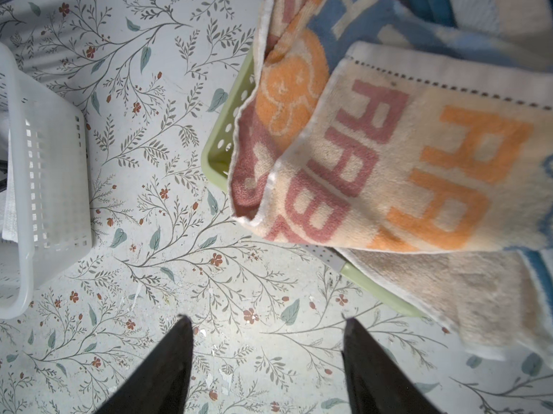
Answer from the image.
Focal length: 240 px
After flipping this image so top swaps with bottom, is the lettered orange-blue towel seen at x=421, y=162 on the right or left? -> right
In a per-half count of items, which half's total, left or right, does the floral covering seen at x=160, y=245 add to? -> left
